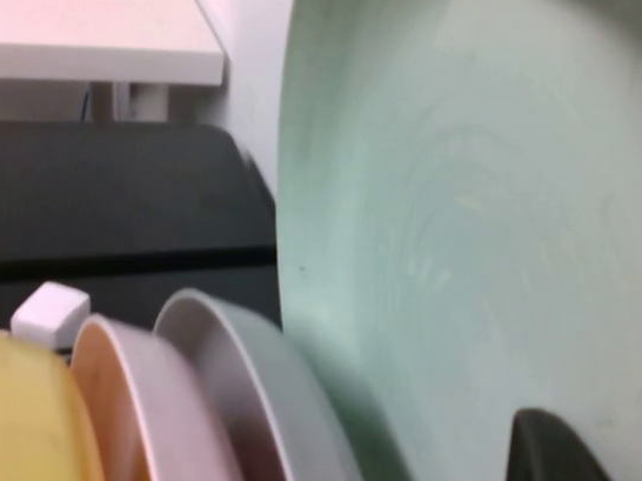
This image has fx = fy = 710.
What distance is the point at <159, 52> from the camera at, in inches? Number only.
28
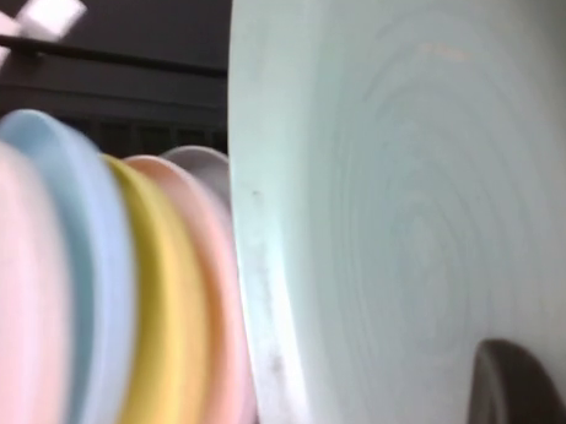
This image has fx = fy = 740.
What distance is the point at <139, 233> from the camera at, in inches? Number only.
13
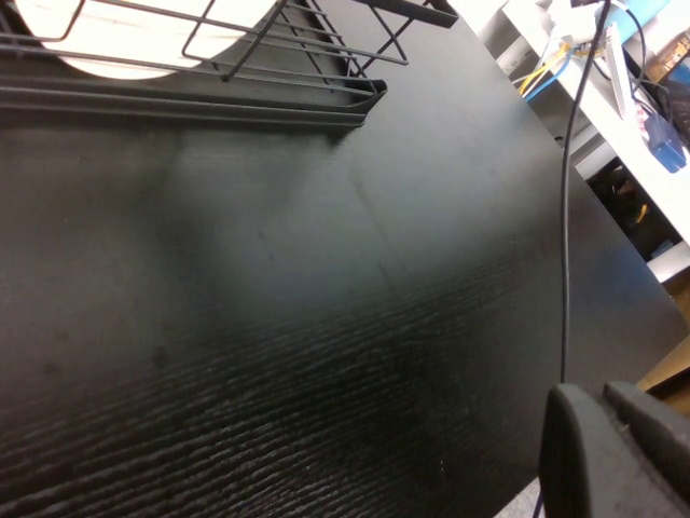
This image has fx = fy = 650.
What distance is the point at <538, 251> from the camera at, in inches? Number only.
28
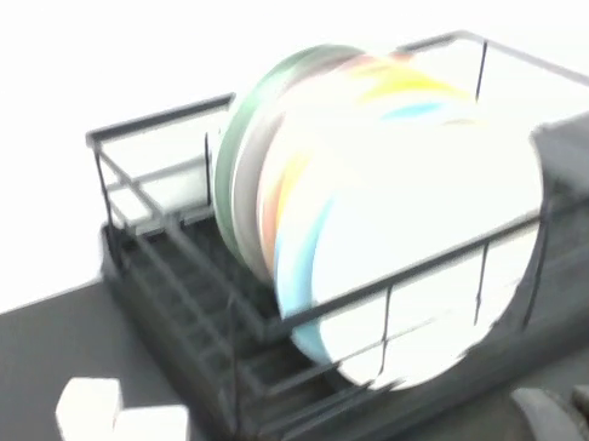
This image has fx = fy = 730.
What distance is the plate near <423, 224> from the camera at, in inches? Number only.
19
